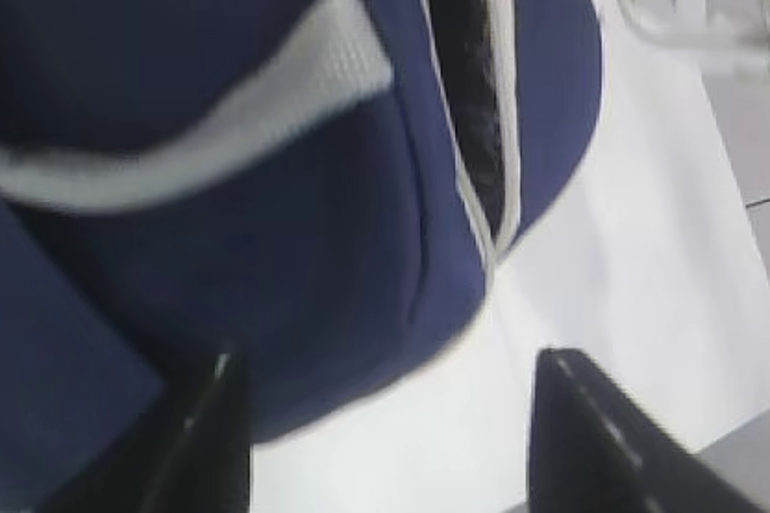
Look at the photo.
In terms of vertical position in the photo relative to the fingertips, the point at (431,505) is further down.
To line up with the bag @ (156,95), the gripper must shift left.
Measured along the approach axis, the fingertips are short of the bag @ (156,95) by 7.4 centimetres.
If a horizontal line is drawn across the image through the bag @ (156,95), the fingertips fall below it.
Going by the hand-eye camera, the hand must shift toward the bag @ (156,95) up.
